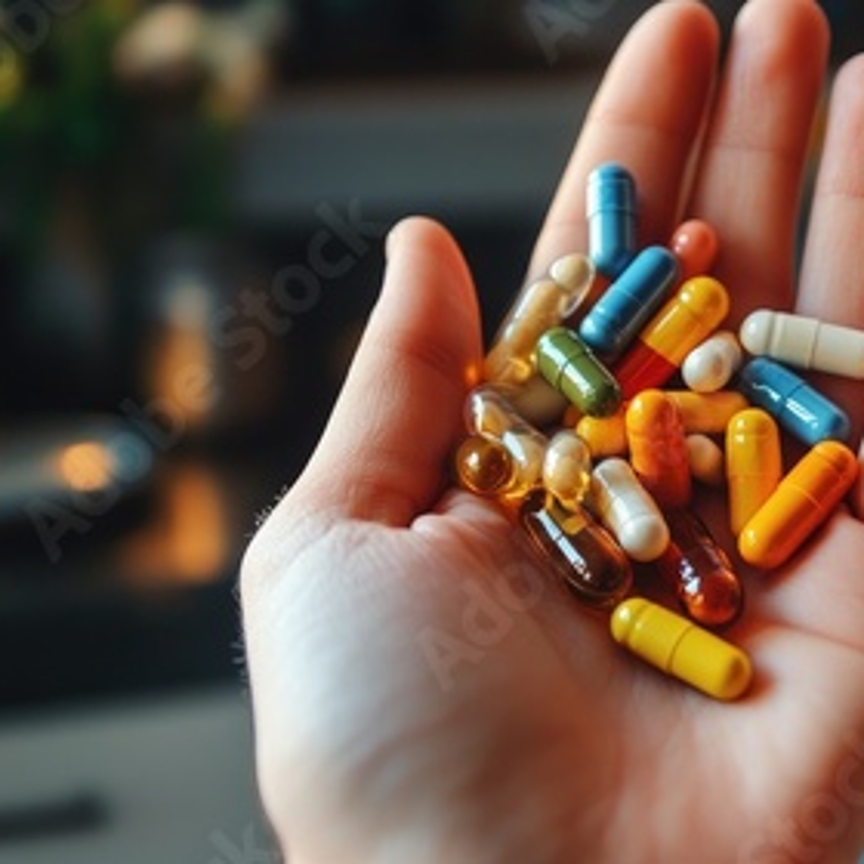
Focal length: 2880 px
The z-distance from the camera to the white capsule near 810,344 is 41.0 centimeters.
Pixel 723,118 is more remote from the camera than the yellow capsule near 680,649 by 5.9 centimeters.
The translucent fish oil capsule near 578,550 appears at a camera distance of 38.7 centimeters.
